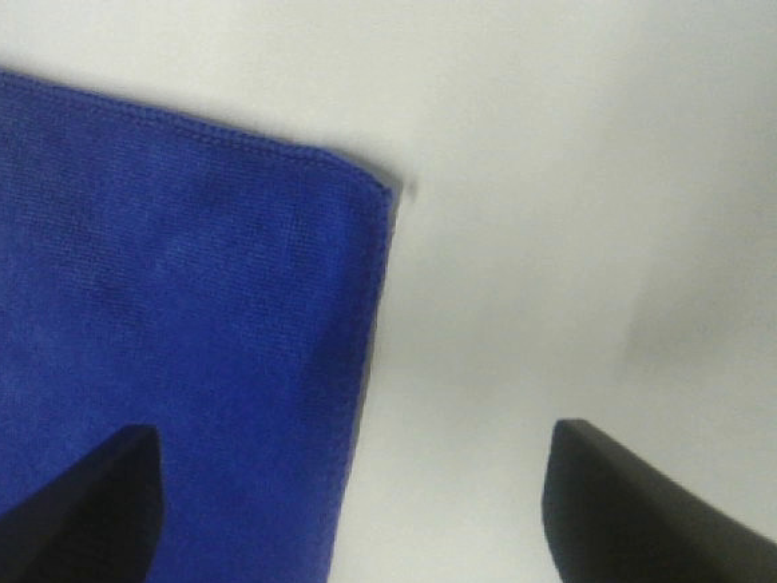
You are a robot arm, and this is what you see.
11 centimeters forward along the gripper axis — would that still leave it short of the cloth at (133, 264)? no
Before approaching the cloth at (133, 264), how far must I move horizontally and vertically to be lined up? The offset is 5.8 centimeters to the left and 1.5 centimeters up.
